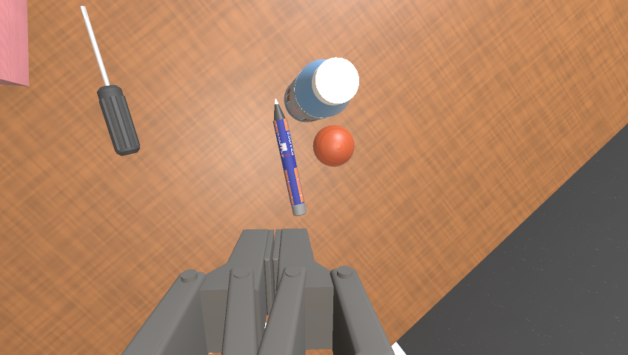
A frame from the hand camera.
For a straight-on approach to the screwdriver near [113, 106], shift the end effector 146mm left and 30mm up.
In the gripper's forward direction, the gap from the tips to the bottle near [321, 89] measures 120mm.
Going by the hand-eye camera, the hand must shift toward the bottle near [321, 89] up.
The ball near [333, 146] lies ahead of the gripper tips, along the gripper axis, by 192mm.
Lining my fingers up with the ball near [333, 146] takes a sideways move of 40mm right.
The fingertips would draw even with the screwdriver near [113, 106] after a forward move of 189mm.
